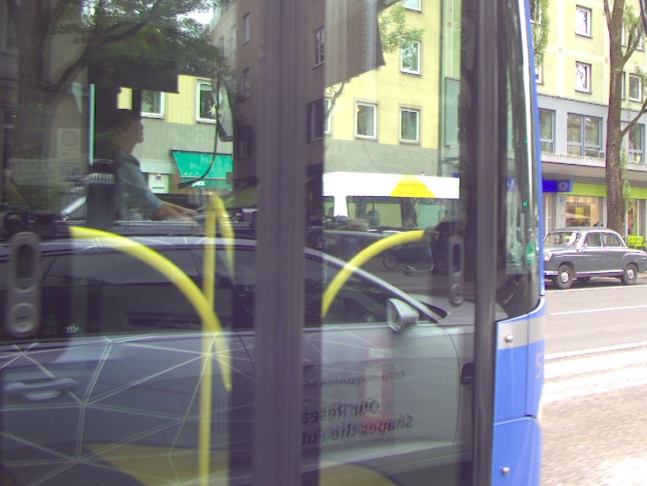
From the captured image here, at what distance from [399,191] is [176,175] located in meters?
0.60

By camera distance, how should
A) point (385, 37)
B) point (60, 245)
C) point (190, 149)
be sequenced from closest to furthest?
point (190, 149) < point (385, 37) < point (60, 245)

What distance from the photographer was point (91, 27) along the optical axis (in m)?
1.37

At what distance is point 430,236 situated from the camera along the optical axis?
185cm

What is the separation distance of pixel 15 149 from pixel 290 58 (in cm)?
188

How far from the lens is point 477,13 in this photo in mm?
1860

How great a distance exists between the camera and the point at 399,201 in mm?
1604

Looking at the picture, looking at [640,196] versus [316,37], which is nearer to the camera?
[316,37]

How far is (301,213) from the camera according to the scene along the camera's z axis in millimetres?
2817

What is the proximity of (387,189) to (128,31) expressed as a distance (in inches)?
29.4

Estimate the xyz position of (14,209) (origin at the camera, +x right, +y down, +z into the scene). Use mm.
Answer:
(-634, -68, 1264)

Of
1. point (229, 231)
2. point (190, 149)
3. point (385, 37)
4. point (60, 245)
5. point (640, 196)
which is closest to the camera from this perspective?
point (190, 149)

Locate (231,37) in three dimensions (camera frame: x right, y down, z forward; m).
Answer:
(-0.49, -1.06, 3.17)

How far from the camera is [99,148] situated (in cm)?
135

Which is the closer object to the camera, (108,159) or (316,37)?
(108,159)

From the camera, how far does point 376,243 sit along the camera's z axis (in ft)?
5.47

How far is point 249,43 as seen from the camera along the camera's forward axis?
3132mm

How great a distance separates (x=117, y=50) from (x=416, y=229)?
2.98ft

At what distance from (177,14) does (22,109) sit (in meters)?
0.41

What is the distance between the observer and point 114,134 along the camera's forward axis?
1.34 m

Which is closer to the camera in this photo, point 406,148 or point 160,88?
point 160,88

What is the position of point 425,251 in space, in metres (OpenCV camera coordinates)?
(0.29, 0.02, 1.70)

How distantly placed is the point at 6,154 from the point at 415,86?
1.08 meters
